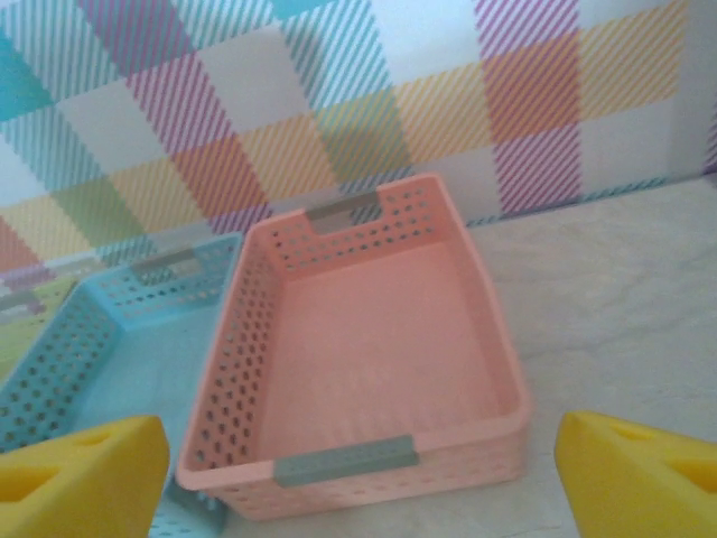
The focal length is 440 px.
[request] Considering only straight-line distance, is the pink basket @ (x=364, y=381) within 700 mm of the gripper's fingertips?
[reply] yes
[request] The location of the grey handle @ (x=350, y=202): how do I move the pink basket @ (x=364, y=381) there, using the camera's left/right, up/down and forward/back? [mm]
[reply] left: 13 mm, up: 165 mm and forward: 86 mm
